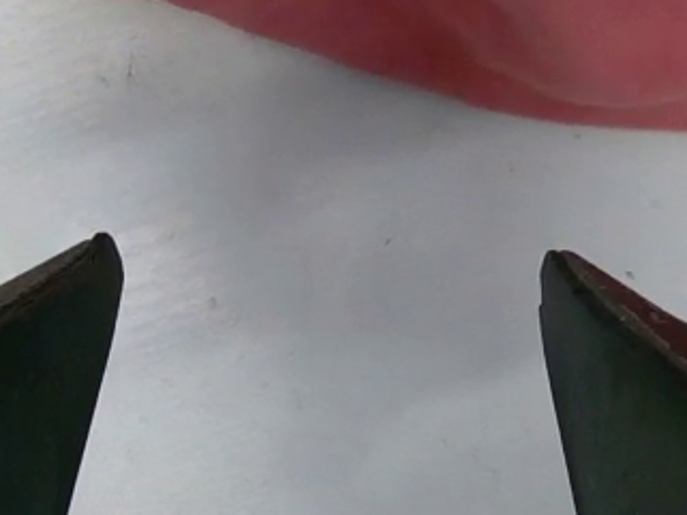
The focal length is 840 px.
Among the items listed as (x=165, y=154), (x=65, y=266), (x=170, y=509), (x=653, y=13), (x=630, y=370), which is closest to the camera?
(x=630, y=370)

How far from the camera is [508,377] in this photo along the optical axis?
0.27 m

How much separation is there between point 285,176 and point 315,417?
79 millimetres

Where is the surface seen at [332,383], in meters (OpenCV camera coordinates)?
(-0.003, 0.038, 0.265)

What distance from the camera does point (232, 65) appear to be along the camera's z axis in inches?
8.92

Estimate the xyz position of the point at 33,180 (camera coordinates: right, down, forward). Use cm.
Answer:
(-8.5, -2.1, 23.0)

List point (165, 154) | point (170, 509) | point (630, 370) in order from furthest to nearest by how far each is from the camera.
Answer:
point (170, 509), point (165, 154), point (630, 370)

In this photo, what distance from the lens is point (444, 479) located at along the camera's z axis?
28.3cm

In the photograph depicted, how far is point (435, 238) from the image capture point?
0.830 ft

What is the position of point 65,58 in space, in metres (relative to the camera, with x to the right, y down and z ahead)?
(-0.074, -0.053, 0.220)

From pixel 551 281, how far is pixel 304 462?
0.15m

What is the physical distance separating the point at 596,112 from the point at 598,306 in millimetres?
138

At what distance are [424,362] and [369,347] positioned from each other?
1.9cm

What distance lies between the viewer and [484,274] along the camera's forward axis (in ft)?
0.85

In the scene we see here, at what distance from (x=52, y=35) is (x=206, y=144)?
1.96 inches

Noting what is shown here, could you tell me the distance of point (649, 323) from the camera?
108 mm

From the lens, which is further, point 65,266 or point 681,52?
point 681,52

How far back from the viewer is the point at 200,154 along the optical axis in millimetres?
234

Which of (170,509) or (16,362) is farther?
(170,509)

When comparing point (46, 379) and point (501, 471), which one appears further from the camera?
point (501, 471)

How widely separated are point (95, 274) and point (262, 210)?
0.356ft

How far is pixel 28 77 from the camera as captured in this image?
22.0 cm

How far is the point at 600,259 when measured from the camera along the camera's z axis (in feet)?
0.86
